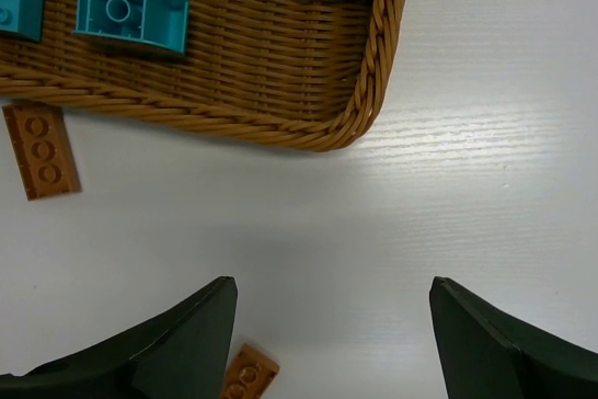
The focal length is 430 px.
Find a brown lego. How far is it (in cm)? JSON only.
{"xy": [36, 125], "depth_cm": 28.6}
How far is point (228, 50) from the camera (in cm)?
28.0
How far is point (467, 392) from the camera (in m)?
0.11
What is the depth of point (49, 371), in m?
0.07
